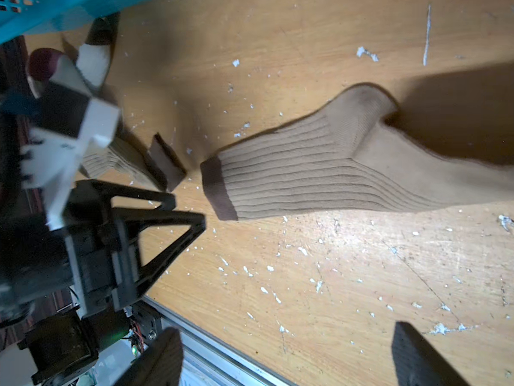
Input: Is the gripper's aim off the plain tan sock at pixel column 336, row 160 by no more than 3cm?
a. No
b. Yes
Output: a
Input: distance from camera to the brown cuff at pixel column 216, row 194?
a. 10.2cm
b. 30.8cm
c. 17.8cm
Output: b
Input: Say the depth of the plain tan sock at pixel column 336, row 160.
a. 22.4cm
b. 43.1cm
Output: a
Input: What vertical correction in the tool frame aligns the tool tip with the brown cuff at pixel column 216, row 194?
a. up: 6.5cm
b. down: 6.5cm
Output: b
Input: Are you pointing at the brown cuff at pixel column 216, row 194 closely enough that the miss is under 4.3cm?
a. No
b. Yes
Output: a
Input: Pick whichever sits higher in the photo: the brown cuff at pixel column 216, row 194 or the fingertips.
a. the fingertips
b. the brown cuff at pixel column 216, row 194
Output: b
